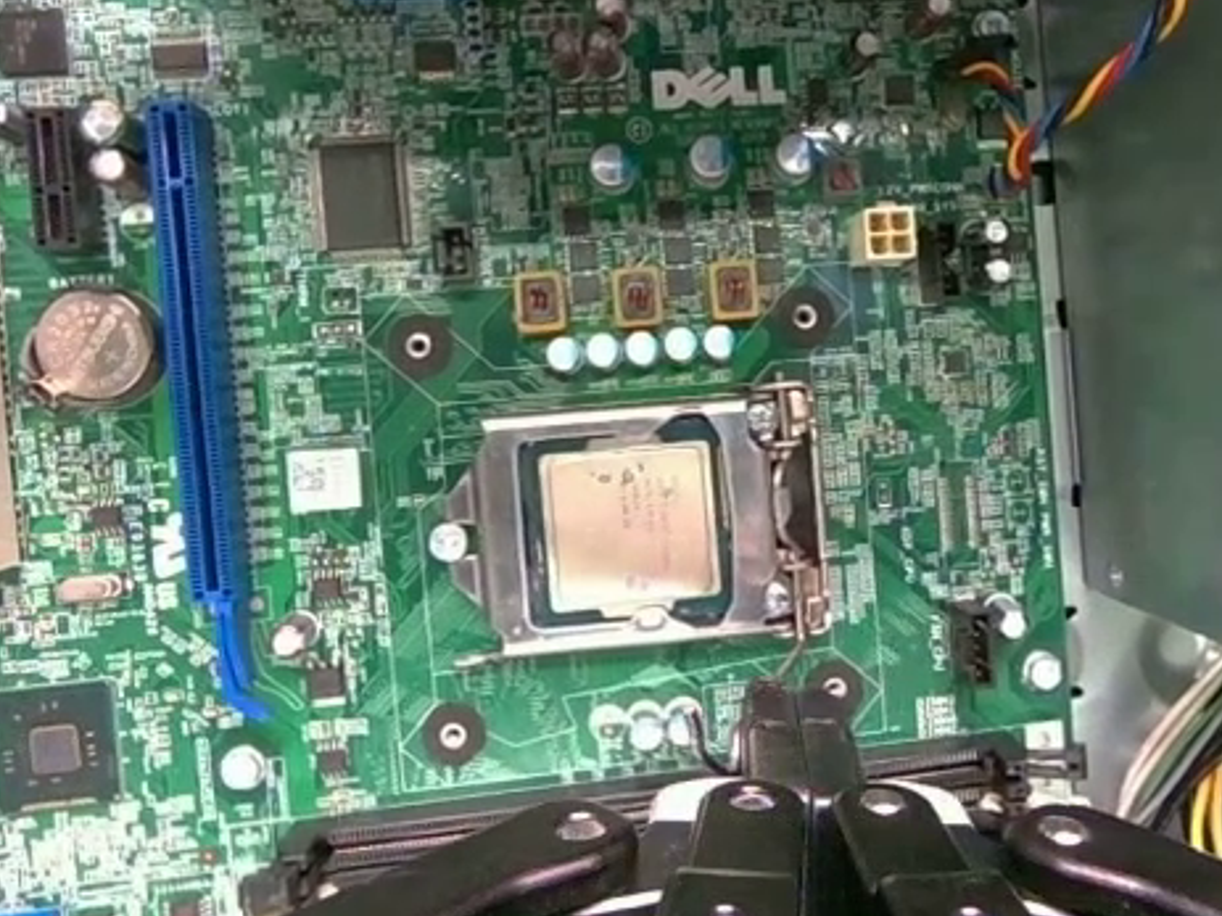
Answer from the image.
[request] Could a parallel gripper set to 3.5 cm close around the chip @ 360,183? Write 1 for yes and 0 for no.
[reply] 1
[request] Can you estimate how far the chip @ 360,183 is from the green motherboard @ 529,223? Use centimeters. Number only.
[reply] 3.2
